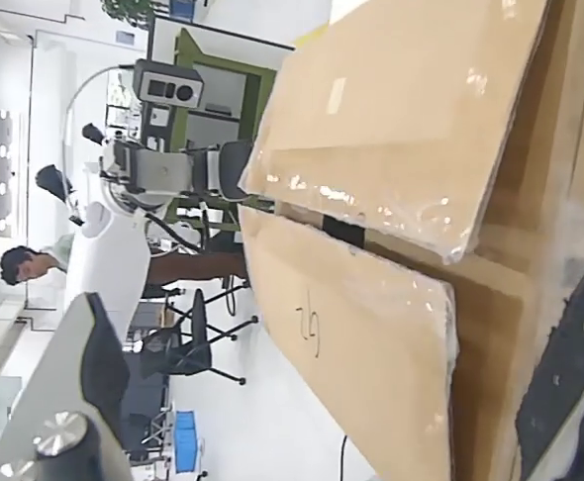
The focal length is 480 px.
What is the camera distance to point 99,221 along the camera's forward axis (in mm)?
591

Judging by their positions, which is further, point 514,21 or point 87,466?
point 514,21

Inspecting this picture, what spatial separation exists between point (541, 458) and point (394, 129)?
0.139 m

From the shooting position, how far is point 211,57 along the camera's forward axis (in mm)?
1793

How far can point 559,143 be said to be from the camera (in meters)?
0.127

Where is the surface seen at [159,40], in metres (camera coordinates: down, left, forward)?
(-0.730, 0.487, 1.824)

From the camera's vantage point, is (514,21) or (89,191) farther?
(89,191)

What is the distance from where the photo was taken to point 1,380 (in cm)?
608.0

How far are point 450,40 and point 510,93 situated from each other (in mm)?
39

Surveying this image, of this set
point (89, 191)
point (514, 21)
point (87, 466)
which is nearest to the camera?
point (87, 466)

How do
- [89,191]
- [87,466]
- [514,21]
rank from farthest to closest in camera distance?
[89,191] > [514,21] > [87,466]

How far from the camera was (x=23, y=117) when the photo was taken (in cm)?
607.8

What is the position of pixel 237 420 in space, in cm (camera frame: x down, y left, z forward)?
(132.8, 42.2, 347.2)

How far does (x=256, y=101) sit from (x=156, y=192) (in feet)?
4.906

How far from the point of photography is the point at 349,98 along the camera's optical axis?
24.4cm

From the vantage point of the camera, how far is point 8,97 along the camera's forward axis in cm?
603.9

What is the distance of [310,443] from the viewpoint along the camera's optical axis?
2.248m

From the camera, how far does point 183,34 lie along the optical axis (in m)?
1.754

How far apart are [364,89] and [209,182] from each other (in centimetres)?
28.8

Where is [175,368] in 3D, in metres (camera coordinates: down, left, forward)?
(0.884, 0.808, 3.295)

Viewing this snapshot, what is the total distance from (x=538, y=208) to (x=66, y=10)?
6.829 meters

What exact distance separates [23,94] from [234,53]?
5214 mm
